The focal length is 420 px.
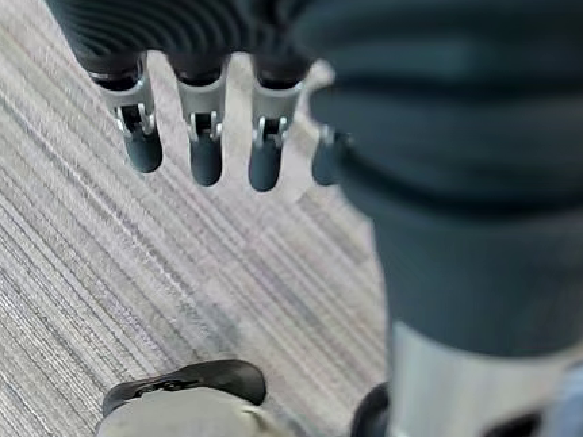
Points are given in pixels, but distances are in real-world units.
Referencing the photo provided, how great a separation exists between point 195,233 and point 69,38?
412 mm

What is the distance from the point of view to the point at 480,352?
0.200ft

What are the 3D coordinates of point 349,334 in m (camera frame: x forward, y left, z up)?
(0.496, -0.068, -0.138)

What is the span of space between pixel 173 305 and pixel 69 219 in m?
0.156

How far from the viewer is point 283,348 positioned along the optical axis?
0.477 metres

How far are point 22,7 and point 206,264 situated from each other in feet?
1.340

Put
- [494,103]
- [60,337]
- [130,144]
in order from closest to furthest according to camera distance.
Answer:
1. [494,103]
2. [130,144]
3. [60,337]

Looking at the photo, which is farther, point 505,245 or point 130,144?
point 130,144

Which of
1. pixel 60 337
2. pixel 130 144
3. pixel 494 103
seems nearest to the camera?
pixel 494 103

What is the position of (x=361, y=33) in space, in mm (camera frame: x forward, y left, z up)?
(58, -9, 24)

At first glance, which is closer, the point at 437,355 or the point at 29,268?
the point at 437,355

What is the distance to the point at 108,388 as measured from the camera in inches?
17.30

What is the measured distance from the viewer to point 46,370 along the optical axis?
43.5cm

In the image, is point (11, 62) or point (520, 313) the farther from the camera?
point (11, 62)

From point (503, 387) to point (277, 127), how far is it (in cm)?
11.6

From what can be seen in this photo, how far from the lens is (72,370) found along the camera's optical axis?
43.9 centimetres

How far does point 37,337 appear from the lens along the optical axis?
44.2cm

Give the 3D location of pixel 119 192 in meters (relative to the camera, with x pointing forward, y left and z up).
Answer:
(0.495, 0.204, 0.030)

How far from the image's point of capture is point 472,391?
67mm

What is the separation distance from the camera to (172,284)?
47.6 cm

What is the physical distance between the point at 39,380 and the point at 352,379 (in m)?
0.342

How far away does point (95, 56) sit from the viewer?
0.319ft

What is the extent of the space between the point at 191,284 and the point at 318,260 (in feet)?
0.506
